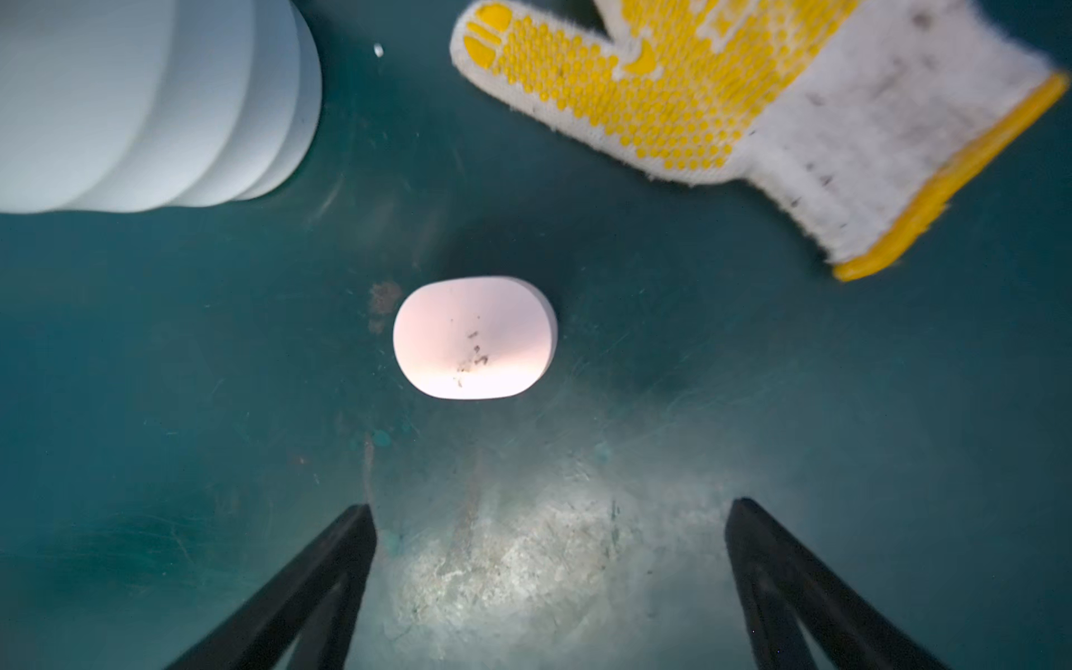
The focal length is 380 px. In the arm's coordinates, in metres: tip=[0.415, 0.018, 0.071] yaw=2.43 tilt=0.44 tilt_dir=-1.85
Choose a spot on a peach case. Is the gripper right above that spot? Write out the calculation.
Peach case: at (475, 338)
Spot straight below the gripper: (564, 427)
Error right in the picture ≈ -0.028 m
Error up in the picture ≈ 0.037 m
Picture right, in the arm's axes = (cos(yaw), sin(yaw)) = (cos(2.43), sin(2.43)) = (-0.757, 0.653)
Picture up, in the arm's axes = (-sin(yaw), cos(yaw)) = (-0.653, -0.757)
Move = error right × picture right + error up × picture up = -0.028 × (-0.757, 0.653) + 0.037 × (-0.653, -0.757) = (-0.003, -0.046) m
Goal = tip + move = (0.415, 0.018) + (-0.003, -0.046) = (0.412, -0.028) m
Distance to move = √((-0.003)² + (-0.046)²) = 0.046 m
Lined up (within 0.02 m)? 0.046 ≥ 0.02, so no
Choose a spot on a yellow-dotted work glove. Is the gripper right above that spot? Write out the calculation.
Yellow-dotted work glove: at (754, 98)
Spot straight below the gripper: (564, 427)
Error right in the picture ≈ 0.063 m
Error up in the picture ≈ 0.110 m
Picture right, in the arm's axes = (cos(yaw), sin(yaw)) = (cos(2.43), sin(2.43)) = (-0.757, 0.653)
Picture up, in the arm's axes = (-sin(yaw), cos(yaw)) = (-0.653, -0.757)
Move = error right × picture right + error up × picture up = 0.063 × (-0.757, 0.653) + 0.110 × (-0.653, -0.757) = (-0.120, -0.042) m
Goal = tip + move = (0.415, 0.018) + (-0.120, -0.042) = (0.295, -0.024) m
Distance to move = √((-0.120)² + (-0.042)²) = 0.127 m
Lined up (within 0.02 m)? 0.127 ≥ 0.02, so no
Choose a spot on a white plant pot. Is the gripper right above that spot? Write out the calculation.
White plant pot: at (146, 105)
Spot straight below the gripper: (564, 427)
Error right in the picture ≈ -0.112 m
Error up in the picture ≈ 0.102 m
Picture right, in the arm's axes = (cos(yaw), sin(yaw)) = (cos(2.43), sin(2.43)) = (-0.757, 0.653)
Picture up, in the arm's axes = (-sin(yaw), cos(yaw)) = (-0.653, -0.757)
Move = error right × picture right + error up × picture up = -0.112 × (-0.757, 0.653) + 0.102 × (-0.653, -0.757) = (0.018, -0.150) m
Goal = tip + move = (0.415, 0.018) + (0.018, -0.150) = (0.433, -0.132) m
Distance to move = √(0.018² + (-0.150)²) = 0.151 m
Lined up (within 0.02 m)? 0.151 ≥ 0.02, so no
